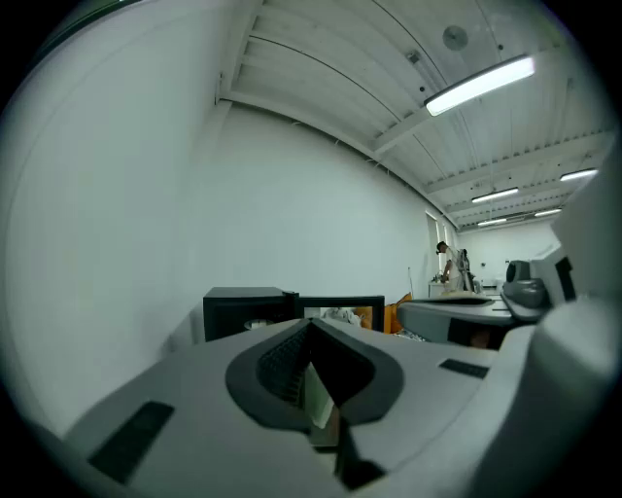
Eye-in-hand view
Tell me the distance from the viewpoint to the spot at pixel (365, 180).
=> Approximately 1647 millimetres.
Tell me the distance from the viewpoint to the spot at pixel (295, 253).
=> Approximately 1135 millimetres.
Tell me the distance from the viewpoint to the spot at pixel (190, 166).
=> Approximately 795 millimetres.
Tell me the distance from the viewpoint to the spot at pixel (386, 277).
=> Approximately 1645 millimetres.
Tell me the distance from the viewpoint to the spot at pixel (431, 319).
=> Approximately 95 millimetres.
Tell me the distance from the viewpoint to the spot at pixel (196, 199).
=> Approximately 823 millimetres.
